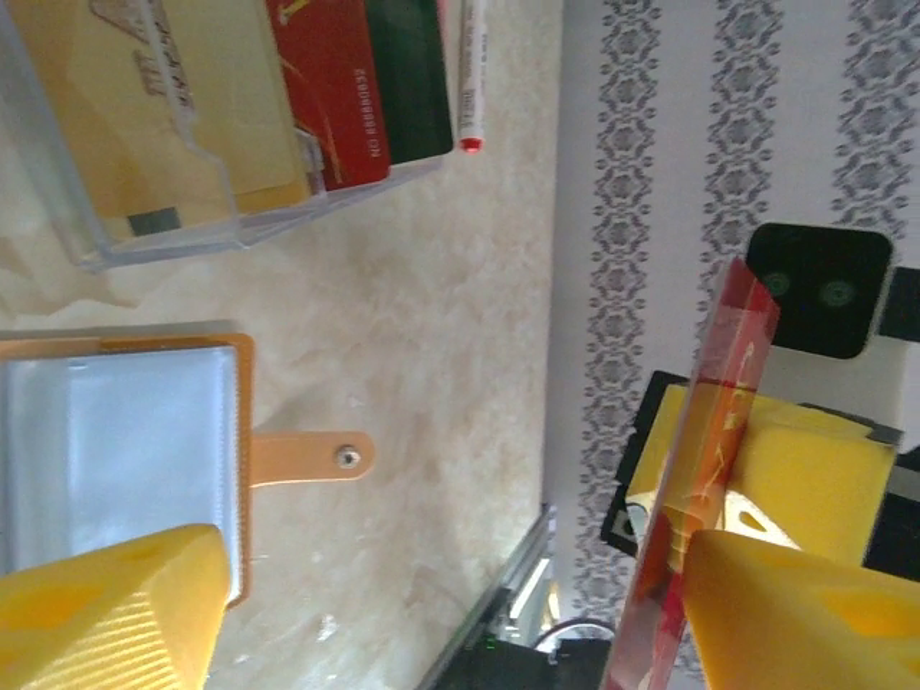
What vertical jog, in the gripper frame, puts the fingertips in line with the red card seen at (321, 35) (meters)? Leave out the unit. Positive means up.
0.083
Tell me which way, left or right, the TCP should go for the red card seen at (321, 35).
left
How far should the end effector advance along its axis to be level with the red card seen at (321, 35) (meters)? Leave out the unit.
0.124
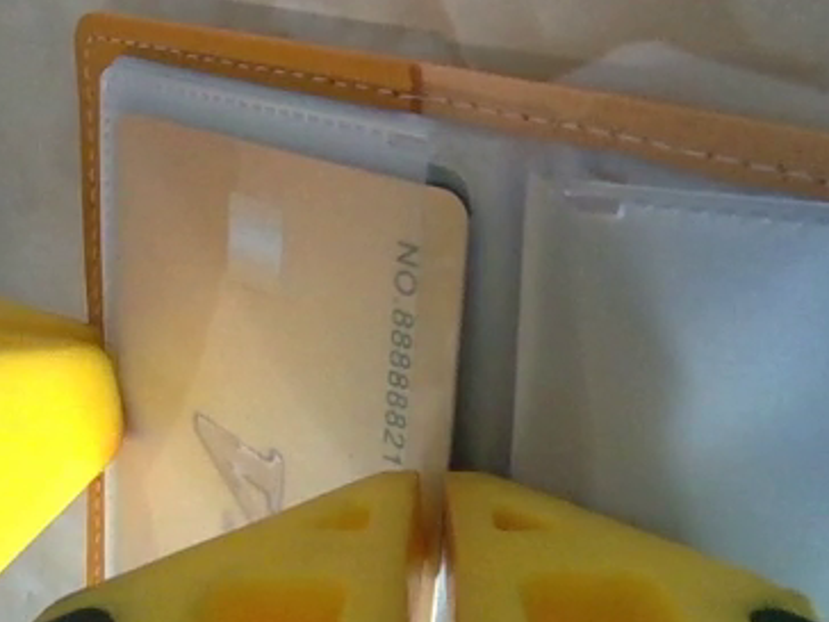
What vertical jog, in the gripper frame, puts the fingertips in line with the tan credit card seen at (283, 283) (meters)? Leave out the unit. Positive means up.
0.018
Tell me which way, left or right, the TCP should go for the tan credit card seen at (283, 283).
left
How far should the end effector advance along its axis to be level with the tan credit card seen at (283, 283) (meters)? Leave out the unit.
0.017
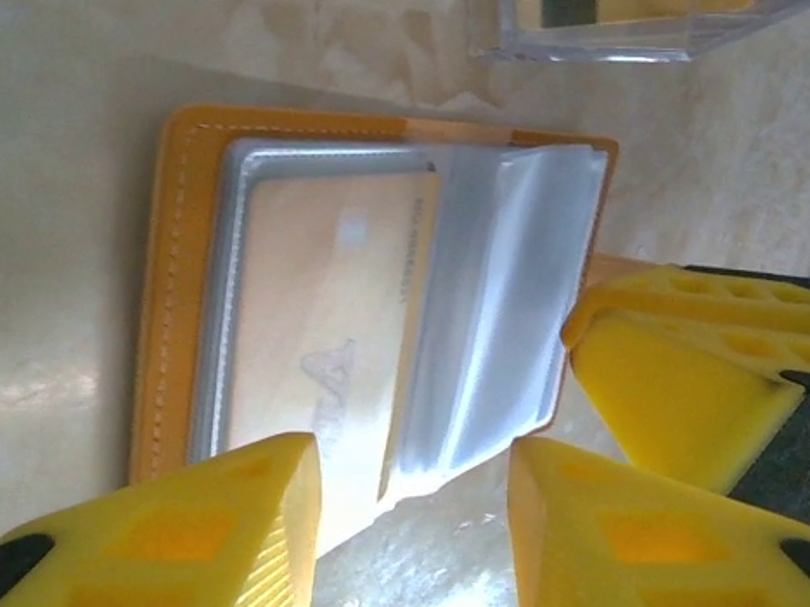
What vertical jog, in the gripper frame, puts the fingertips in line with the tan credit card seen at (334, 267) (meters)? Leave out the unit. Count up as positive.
0.004
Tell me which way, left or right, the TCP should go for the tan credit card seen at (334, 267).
left
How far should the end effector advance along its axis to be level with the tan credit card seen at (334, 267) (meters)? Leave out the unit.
0.048
